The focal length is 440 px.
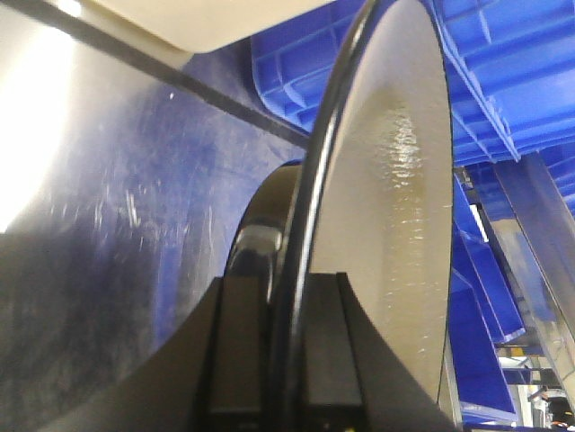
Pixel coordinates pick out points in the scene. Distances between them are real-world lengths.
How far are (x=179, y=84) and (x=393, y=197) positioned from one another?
0.654 ft

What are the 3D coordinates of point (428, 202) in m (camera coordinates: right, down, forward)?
(0.072, 0.003, 0.214)

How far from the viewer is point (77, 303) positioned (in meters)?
0.243

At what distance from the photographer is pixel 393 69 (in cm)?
15.3

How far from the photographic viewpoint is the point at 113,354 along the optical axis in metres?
0.255

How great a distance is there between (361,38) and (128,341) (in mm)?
231

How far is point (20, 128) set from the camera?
0.232 meters

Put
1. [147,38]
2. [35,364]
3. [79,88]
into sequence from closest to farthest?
[35,364]
[79,88]
[147,38]

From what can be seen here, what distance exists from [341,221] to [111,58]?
196 millimetres

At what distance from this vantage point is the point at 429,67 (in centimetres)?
18.0

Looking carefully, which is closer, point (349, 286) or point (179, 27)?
point (349, 286)

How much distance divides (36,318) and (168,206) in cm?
10.8

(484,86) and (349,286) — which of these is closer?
(349,286)

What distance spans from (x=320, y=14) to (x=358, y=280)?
0.723ft

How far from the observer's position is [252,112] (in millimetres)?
411

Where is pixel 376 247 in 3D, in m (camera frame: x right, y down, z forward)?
(0.045, 0.024, 0.204)

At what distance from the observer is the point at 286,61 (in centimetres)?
34.3

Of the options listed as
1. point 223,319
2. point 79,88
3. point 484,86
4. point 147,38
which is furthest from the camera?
point 484,86

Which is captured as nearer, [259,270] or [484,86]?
[259,270]

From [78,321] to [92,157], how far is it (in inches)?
3.62

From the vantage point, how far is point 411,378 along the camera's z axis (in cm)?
7.7

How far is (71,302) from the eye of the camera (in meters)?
0.240

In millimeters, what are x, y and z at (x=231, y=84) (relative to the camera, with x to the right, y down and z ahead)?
(-42, -99, 391)
